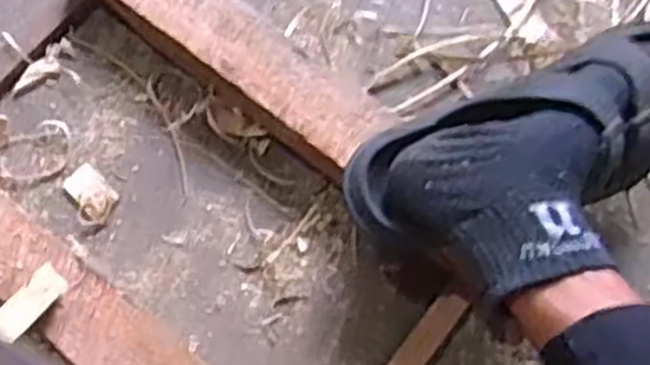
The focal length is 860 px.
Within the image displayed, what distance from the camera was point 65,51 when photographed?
63.9 centimetres

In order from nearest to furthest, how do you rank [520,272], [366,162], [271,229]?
[520,272], [366,162], [271,229]

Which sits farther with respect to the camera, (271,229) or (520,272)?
(271,229)

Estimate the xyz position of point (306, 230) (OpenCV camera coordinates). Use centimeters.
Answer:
(-1.4, 3.5, 62.3)

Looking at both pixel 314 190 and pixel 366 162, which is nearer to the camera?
pixel 366 162

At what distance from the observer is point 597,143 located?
0.535 m

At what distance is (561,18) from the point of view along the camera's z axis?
27.05 inches

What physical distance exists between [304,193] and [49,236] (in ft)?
0.620

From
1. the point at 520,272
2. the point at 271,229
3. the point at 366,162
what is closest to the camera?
the point at 520,272

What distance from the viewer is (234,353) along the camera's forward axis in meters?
0.591

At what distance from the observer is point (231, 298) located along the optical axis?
601 millimetres

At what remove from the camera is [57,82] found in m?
0.632

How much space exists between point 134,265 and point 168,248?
0.028 m

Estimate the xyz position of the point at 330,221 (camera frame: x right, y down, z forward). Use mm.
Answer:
(2, 29, 626)

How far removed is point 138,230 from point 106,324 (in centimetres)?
9.1

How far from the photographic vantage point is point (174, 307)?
59.4 cm

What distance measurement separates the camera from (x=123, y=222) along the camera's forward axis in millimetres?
608

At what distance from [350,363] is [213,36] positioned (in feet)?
0.823

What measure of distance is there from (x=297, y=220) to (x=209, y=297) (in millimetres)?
85

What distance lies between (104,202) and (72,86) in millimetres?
96

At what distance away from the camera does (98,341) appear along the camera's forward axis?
533 millimetres

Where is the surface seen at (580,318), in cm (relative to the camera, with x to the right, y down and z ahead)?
(12.6, 6.9, 45.6)
